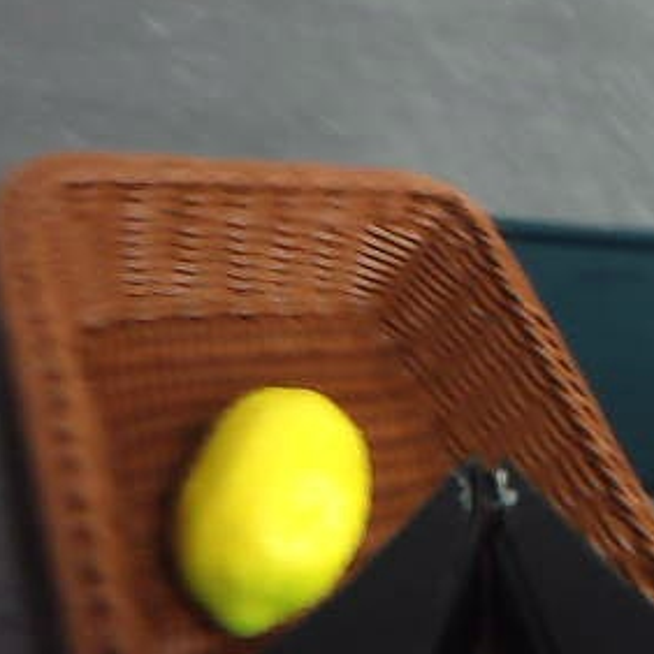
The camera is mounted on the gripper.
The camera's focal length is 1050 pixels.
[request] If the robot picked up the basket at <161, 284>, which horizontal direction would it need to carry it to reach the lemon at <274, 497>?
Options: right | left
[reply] right
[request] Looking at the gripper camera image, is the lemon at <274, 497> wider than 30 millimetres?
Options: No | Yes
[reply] Yes
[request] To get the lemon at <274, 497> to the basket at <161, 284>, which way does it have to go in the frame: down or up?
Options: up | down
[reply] up
